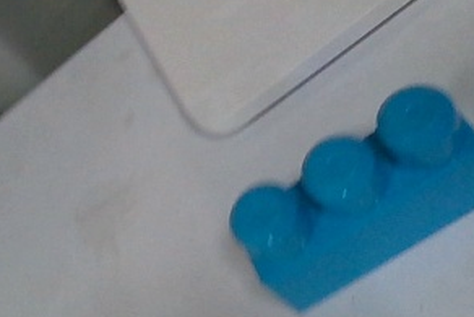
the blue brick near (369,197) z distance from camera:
23.4cm
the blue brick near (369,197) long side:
9.5cm
